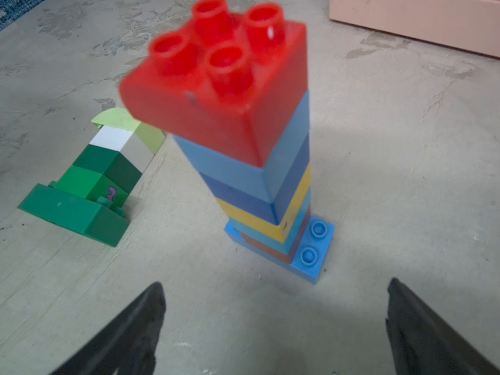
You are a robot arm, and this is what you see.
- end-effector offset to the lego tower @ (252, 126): Left 0.006 metres, up 0.071 metres and back 0.013 metres
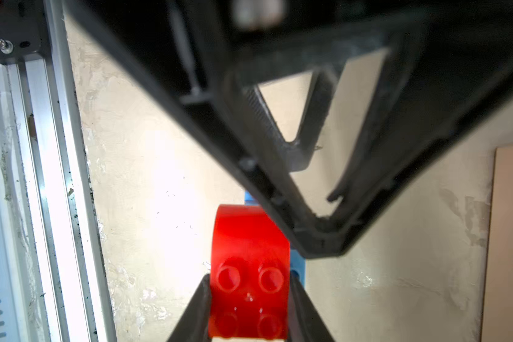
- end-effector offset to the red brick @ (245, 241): Left 0.002 metres, up 0.031 metres and back 0.002 metres
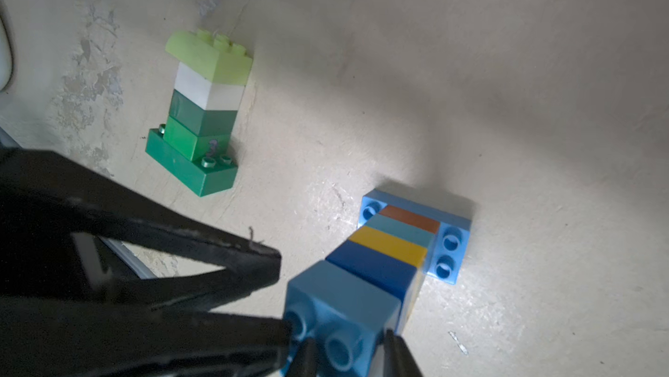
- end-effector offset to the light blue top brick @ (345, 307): Left 0.002 metres, up 0.019 metres and forward 0.002 metres
